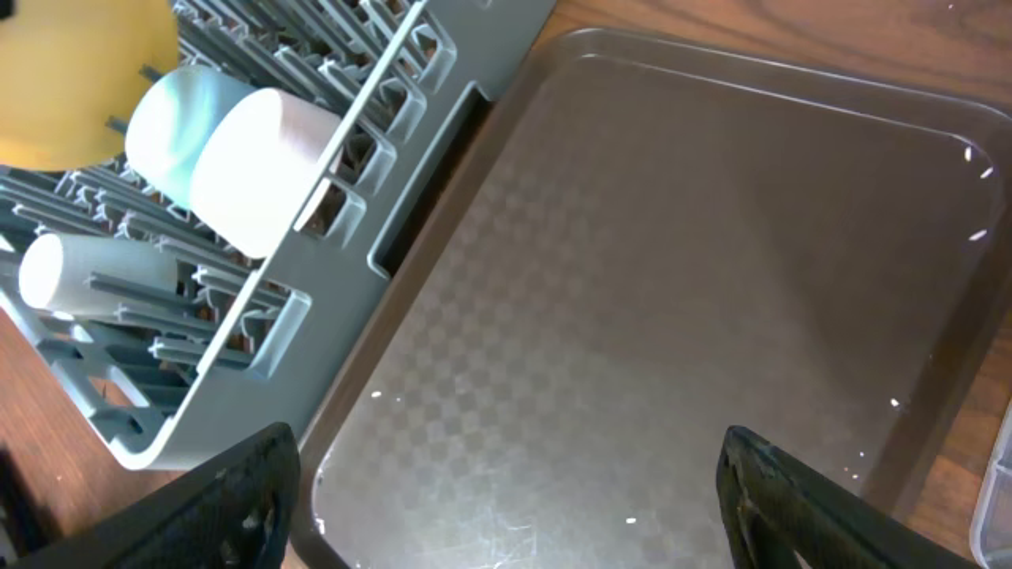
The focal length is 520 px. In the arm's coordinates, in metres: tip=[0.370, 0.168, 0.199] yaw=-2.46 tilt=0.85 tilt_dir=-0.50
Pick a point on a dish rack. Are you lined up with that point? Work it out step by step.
Dish rack: at (209, 362)
Where the gripper would land if it went straight down: (653, 468)
Offset right in the picture ~ -0.226 m
Offset up in the picture ~ 0.053 m
Picture right, in the arm's axes = (cos(yaw), sin(yaw)) = (cos(-2.46), sin(-2.46)) = (-0.777, -0.630)
Picture up, in the arm's axes = (-sin(yaw), cos(yaw)) = (0.630, -0.777)
Move = offset right * picture right + offset up * picture up = -0.226 * (-0.777, -0.630) + 0.053 * (0.630, -0.777) = (0.209, 0.101) m
New position = tip + move = (0.370, 0.168) + (0.209, 0.101) = (0.579, 0.269) m
Length of the move = sqrt(0.209**2 + 0.101**2) = 0.232 m
Lined up (within 0.02 m)? 0.232 >= 0.02, so no
